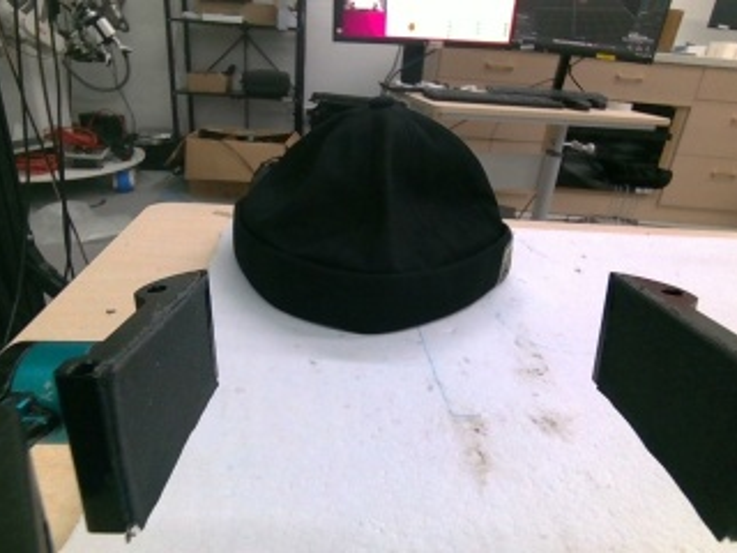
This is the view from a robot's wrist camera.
Along the viewing direction, how far away is the hat located at (371, 217) (cm)?
Answer: 28.4 centimeters
Identify the one closer to the camera: the point at (47, 243) or the point at (67, 185).
Answer: The point at (47, 243)
Looking at this photo, is the point at (102, 81) or the point at (383, 360) farther from where the picture was taken?
Answer: The point at (102, 81)
What's farther from the viewpoint: the point at (291, 388) or the point at (111, 397)?
Answer: The point at (291, 388)
How far does the hat located at (371, 217) sit from the point at (47, 243) (cm)?
Answer: 202.1 centimeters
Measure the straight-line distance from the point at (383, 360) to the point at (102, 81). Measure in cm.
Answer: 323.2 centimeters
For the log: distance between the point at (291, 388) and the point at (111, 397) (cm)?
Answer: 17.4 centimeters
